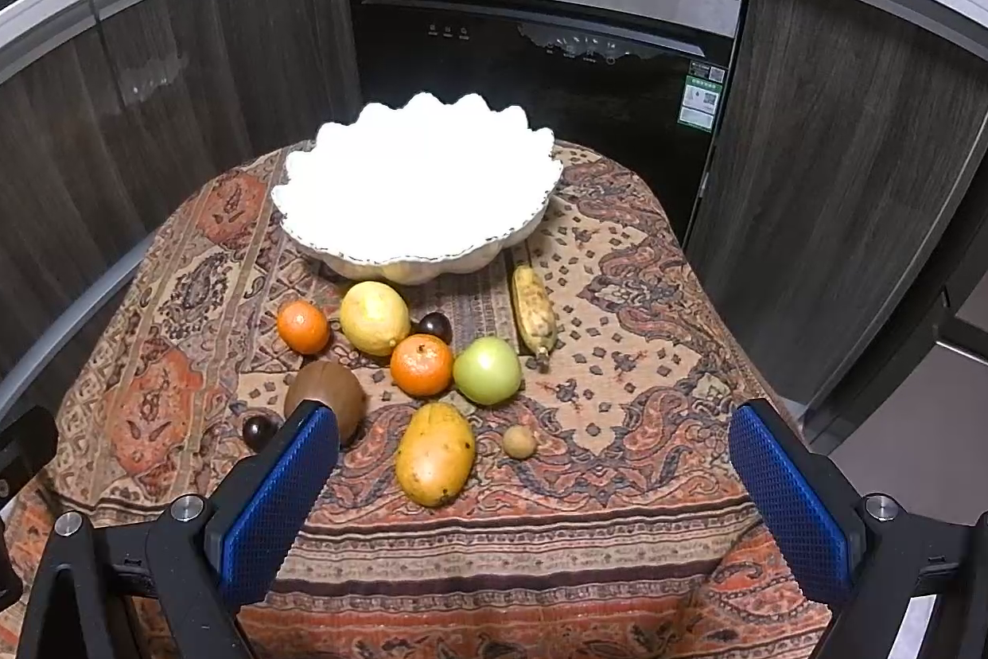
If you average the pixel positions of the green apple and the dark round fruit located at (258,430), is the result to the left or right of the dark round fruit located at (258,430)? right
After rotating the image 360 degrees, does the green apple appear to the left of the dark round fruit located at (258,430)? no
